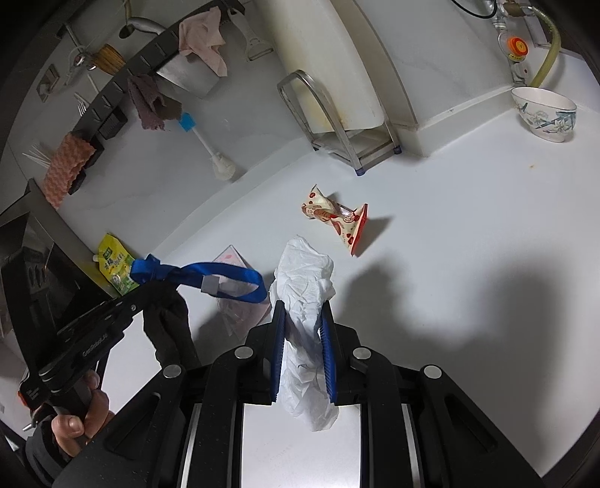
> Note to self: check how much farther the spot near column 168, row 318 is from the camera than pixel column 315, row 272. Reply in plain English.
The front-to-back separation from pixel column 315, row 272 back to the spot near column 168, row 318 is 2.1 inches.
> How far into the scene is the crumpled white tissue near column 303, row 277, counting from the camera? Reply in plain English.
Seen from the camera, the crumpled white tissue near column 303, row 277 lies at a depth of 4.5 inches.
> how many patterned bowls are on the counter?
one
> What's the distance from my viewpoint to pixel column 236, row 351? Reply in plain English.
The range from the camera to pixel column 236, row 351 is 3.0 inches.
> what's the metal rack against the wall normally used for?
holding cutting boards upright
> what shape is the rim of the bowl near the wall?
round
